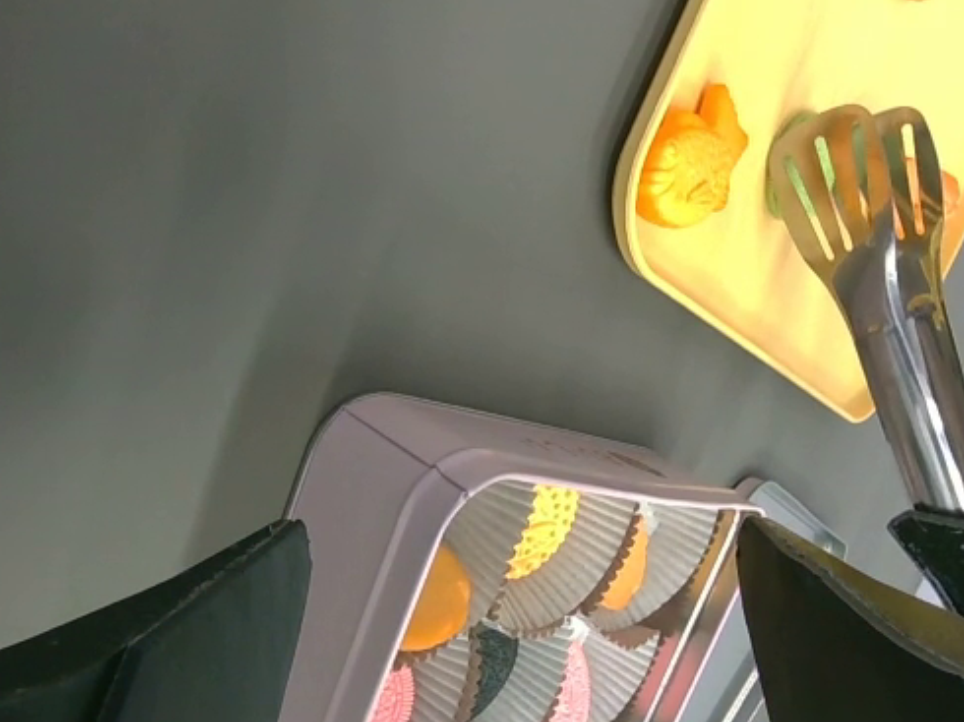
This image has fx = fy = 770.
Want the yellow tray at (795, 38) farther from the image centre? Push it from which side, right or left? left
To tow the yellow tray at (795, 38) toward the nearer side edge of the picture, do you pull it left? no
